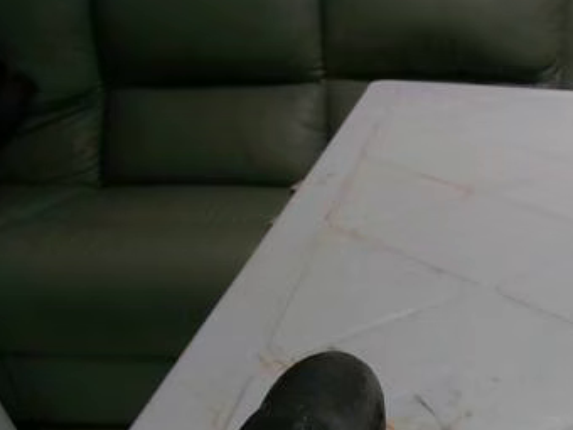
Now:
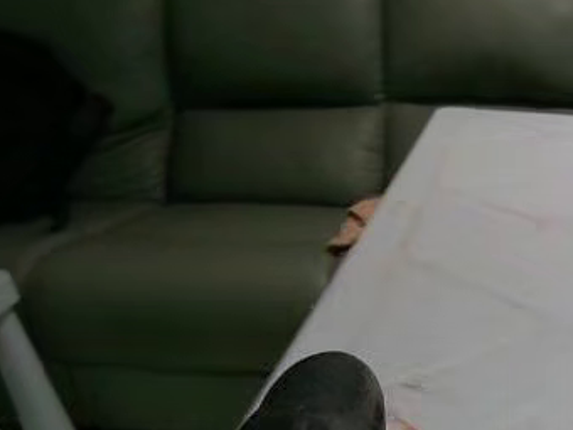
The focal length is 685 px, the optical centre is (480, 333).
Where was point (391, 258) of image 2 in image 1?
[317, 229]
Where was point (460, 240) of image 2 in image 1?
[388, 209]
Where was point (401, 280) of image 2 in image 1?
[326, 249]
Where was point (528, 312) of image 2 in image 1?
[450, 276]
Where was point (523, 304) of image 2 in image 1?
[446, 269]
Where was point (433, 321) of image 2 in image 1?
[356, 287]
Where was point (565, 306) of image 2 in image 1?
[488, 269]
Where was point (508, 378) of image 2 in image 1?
[426, 339]
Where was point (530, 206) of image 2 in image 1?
[459, 175]
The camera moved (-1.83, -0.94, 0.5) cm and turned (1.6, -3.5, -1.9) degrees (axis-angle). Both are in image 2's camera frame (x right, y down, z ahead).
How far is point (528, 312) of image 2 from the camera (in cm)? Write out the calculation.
In image 1: (450, 276)
Lens distortion: small
Without the rotation = (450, 276) rotated by (-1.6, 3.5, 1.9) degrees = (493, 295)
Parallax in x = 493 - 528 = -35 px
Pixels from centre = 493 - 480 = 13 px
Depth = (focal length · move right - pixels from centre · move ahead) / parallax = (685 · (-1.83) - 13 · 0.5) / (-35) = (-1253.55 - 6.5) / (-35) = -1260.05 / (-35) = 36.0 cm
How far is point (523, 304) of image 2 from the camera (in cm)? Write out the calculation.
In image 1: (446, 269)
Lens distortion: small
Without the rotation = (446, 269) rotated by (-1.6, 3.5, 1.9) degrees = (490, 288)
Parallax in x = 490 - 523 = -33 px
Pixels from centre = 490 - 480 = 10 px
Depth = (focal length · move right - pixels from centre · move ahead) / parallax = (685 · (-1.83) - 10 · 0.5) / (-33) = (-1253.55 - 5) / (-33) = -1258.55 / (-33) = 38.1 cm
